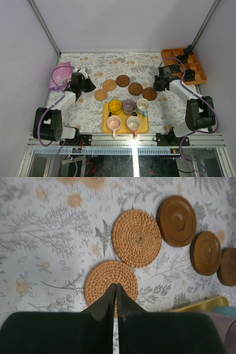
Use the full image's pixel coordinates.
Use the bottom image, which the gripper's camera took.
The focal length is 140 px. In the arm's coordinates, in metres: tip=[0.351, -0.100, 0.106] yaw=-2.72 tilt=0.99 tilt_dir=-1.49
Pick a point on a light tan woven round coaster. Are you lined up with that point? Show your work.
Light tan woven round coaster: pixel (107, 280)
Going straight down, the gripper lands at: (91, 280)
Error right in the picture ≈ 0.026 m
Error up in the picture ≈ 0.000 m
Picture right, in the arm's axes = (cos(yaw), sin(yaw)) = (cos(-2.72), sin(-2.72)) = (-0.912, -0.409)
Picture up, in the arm's axes = (-sin(yaw), cos(yaw)) = (0.409, -0.912)
Move = error right * picture right + error up * picture up = 0.026 * (-0.912, -0.409) + 0.000 * (0.409, -0.912) = (-0.024, -0.011) m
New position = tip + move = (0.351, -0.100) + (-0.024, -0.011) = (0.327, -0.111) m
Distance to move = sqrt((-0.024)^2 + (-0.011)^2) = 0.026 m
Lined up (within 0.02 m)? 0.026 >= 0.02, so no
